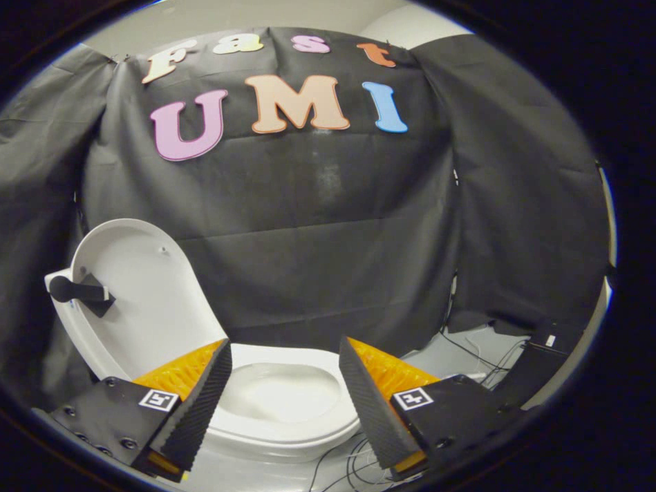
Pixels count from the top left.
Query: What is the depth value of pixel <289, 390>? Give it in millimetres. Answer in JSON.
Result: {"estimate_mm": 433}
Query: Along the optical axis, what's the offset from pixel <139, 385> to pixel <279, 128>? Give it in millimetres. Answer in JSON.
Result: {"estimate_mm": 603}
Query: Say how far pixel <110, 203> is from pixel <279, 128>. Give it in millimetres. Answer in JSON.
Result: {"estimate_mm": 665}
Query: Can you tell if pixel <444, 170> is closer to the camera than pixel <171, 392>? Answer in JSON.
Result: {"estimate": false}
